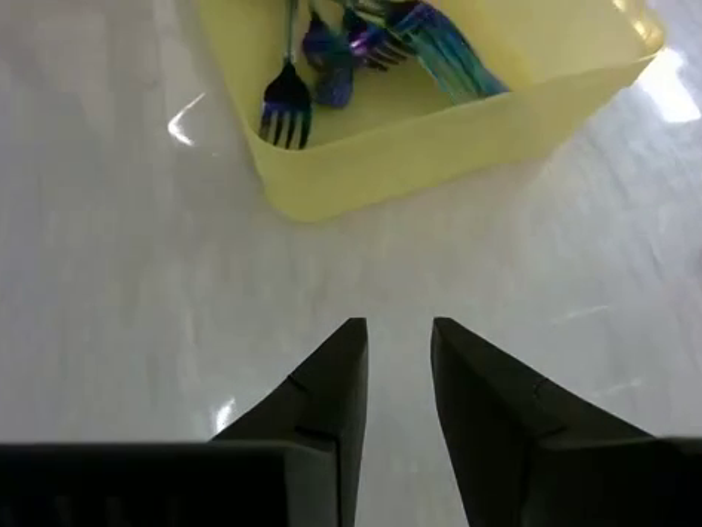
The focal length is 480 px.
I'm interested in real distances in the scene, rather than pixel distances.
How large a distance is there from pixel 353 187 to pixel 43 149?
149 millimetres

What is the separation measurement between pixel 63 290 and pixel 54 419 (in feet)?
0.171

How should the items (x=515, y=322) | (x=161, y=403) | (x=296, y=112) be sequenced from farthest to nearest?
(x=296, y=112), (x=515, y=322), (x=161, y=403)

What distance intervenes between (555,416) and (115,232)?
0.667 ft

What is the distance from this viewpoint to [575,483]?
52 mm

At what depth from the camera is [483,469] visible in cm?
7.8

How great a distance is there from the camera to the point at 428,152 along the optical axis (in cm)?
19.9

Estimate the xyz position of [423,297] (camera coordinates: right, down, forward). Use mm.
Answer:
(32, 15, 212)

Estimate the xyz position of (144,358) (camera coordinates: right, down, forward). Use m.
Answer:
(-0.082, 0.038, 0.195)

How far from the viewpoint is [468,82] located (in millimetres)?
257

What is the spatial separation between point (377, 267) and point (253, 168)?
78 millimetres

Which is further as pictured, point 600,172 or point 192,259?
point 600,172

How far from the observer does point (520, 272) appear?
0.221 m

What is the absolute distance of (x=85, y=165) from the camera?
22.9cm

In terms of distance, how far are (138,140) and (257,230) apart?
3.02 inches

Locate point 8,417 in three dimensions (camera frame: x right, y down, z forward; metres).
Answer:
(-0.128, 0.057, 0.183)

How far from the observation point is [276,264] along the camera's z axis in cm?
21.4

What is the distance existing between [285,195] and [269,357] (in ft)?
0.219

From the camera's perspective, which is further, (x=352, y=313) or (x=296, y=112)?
(x=296, y=112)

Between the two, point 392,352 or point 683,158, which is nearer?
point 392,352

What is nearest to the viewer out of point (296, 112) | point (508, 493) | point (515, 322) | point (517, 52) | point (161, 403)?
point (508, 493)

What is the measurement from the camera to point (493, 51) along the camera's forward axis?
276 millimetres

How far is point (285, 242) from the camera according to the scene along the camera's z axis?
0.219 meters
